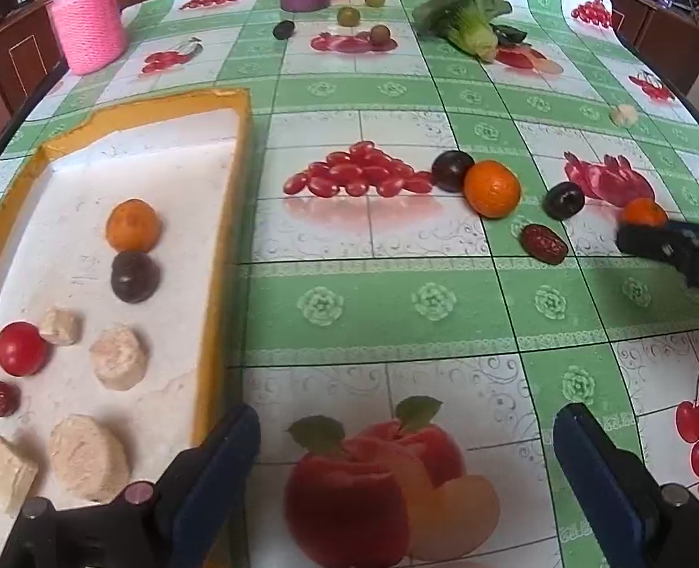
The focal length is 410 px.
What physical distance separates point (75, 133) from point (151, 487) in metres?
0.282

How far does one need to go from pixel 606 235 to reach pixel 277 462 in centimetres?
24.1

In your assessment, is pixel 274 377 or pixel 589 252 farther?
pixel 589 252

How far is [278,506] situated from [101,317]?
13.8 cm

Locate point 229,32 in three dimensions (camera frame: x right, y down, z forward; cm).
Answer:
(-14.4, -28.3, 39.2)

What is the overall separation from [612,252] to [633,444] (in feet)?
0.415

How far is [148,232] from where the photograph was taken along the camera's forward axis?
0.690ft

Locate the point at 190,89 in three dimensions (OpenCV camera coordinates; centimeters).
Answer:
(-14.6, -17.1, 31.9)

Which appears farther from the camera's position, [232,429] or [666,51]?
[666,51]

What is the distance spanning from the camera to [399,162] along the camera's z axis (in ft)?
0.862

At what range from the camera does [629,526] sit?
5.7 cm

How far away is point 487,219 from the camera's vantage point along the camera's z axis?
0.238m

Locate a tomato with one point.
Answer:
[20, 347]

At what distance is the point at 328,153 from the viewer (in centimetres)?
26.7

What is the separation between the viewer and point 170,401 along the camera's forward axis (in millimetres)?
174

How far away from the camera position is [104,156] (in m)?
0.265

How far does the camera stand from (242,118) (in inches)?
8.83

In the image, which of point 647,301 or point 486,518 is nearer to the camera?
point 486,518
